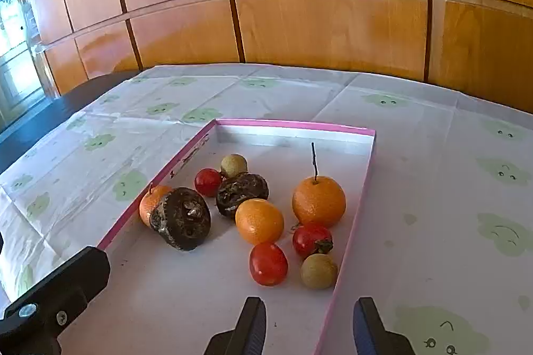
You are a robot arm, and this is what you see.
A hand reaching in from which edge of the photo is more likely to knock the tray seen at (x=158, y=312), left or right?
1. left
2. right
1
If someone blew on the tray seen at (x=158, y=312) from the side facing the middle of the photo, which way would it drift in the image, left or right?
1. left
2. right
1
